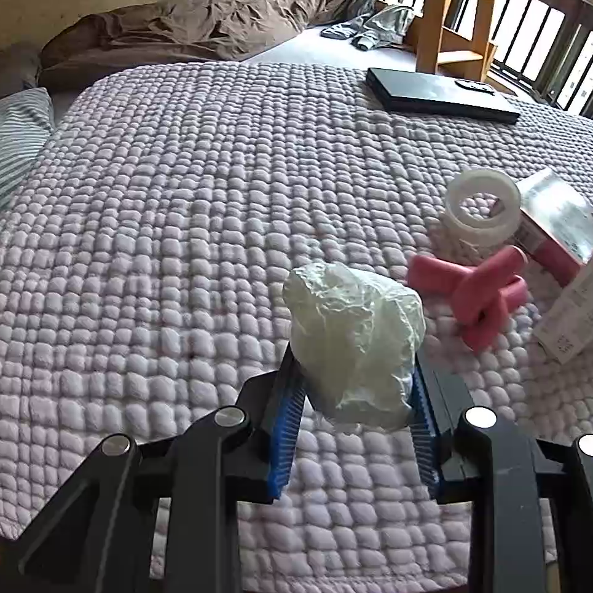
Input: With x increasing toward the image's left edge, which of the pink knotted toy or the white tissue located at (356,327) has the smaller x?
(1) the white tissue
(2) the pink knotted toy
Output: 2
Input: If a pointer moved straight across the picture from left to right, would it pass the pink knotted toy before the white tissue?
(1) no
(2) yes
Output: 1
Input: Suppose the pink knotted toy and the white tissue traded spots. Would the pink knotted toy then be farther from the camera than the white tissue?
(1) no
(2) yes
Output: 1
Input: If both were identical tools, which would look larger to this wrist camera, the pink knotted toy or the white tissue?
(1) the white tissue
(2) the pink knotted toy
Output: 1
